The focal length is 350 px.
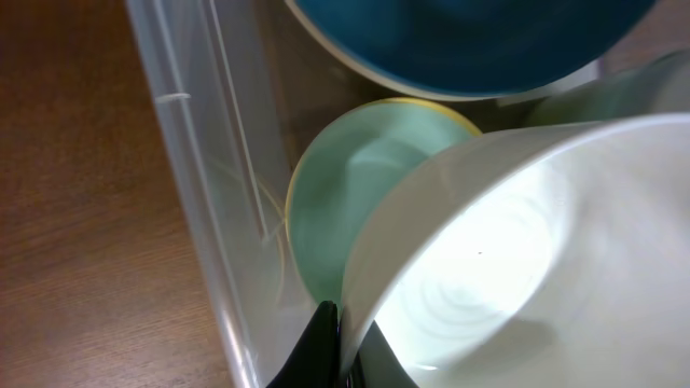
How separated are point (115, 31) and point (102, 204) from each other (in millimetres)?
109

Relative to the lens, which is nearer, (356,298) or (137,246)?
(356,298)

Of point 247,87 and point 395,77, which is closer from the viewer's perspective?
point 395,77

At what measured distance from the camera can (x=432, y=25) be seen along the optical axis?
0.207 metres

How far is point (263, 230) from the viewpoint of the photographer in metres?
0.240

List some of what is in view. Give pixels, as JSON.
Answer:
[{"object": "mint-green bowl", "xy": [340, 199]}]

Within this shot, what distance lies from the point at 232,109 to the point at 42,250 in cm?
15.7

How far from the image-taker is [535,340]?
0.454 feet

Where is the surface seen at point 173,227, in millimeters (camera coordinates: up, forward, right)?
(-22, 234, -116)

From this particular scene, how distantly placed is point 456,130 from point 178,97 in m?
0.171

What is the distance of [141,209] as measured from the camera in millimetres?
230

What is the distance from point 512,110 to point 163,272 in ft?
0.860

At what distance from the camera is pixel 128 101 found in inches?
8.61

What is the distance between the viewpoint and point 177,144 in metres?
0.226

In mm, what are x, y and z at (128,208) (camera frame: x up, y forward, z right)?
(-9, 230, -143)

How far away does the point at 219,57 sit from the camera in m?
0.219

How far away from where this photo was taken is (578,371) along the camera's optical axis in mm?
131
